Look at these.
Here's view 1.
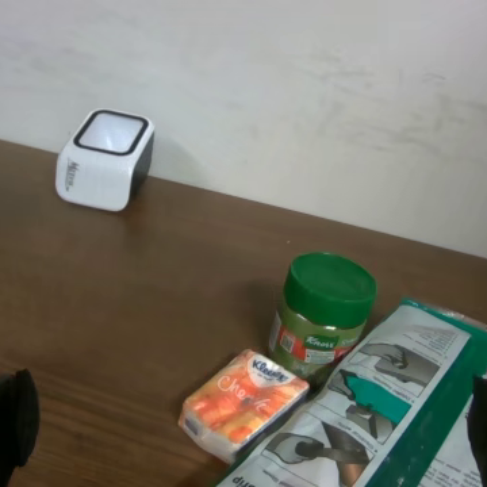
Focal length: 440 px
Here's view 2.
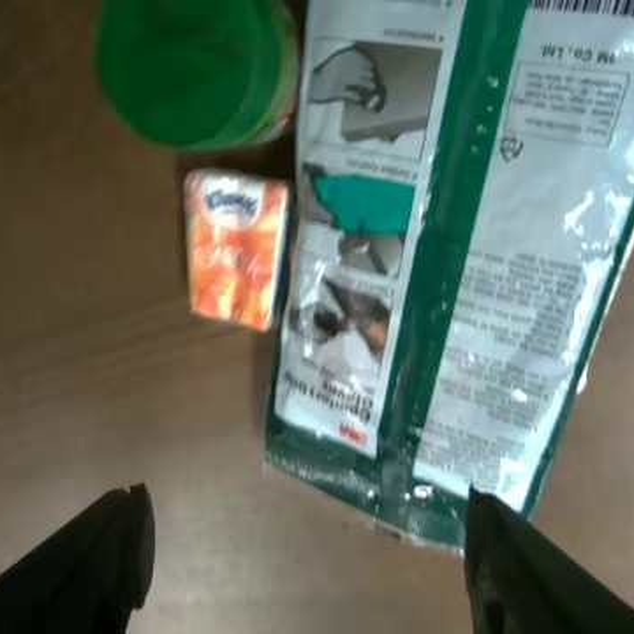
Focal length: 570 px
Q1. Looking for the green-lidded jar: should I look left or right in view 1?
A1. right

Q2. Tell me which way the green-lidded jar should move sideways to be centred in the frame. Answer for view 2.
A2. right

